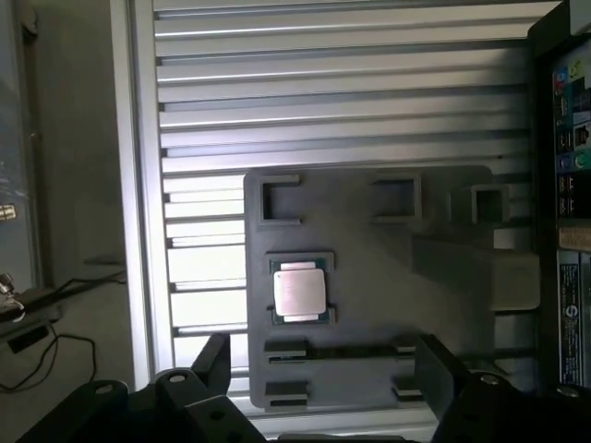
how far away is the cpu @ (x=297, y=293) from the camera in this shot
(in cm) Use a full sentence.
In this image, the depth of the cpu @ (x=297, y=293) is roughly 29.1 cm.
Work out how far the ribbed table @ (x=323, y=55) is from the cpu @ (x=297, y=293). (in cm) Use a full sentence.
distance from the ribbed table @ (x=323, y=55) to the cpu @ (x=297, y=293) is roughly 20.2 cm
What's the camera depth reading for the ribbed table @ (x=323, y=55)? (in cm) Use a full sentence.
Looking through the camera, the ribbed table @ (x=323, y=55) is about 31.0 cm away.
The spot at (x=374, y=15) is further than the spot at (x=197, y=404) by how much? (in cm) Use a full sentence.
The depth gap between the spot at (x=197, y=404) and the farther spot at (x=374, y=15) is 22.7 cm.
